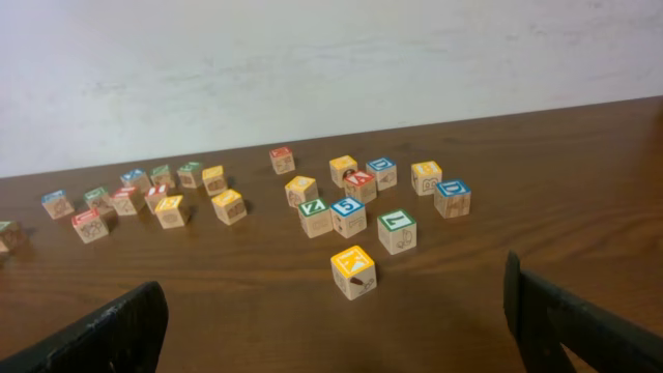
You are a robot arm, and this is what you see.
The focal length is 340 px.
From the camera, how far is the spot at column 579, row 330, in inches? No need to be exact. Somewhere near 3 inches.
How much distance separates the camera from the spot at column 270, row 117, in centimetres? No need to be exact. Depth: 61 centimetres.
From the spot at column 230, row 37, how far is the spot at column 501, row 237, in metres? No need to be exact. 0.49 metres or so.
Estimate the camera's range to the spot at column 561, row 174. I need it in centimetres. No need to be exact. It's about 42 centimetres away.
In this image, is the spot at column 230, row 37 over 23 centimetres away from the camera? Yes.
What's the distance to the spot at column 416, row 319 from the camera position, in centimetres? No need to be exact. The depth is 28 centimetres.
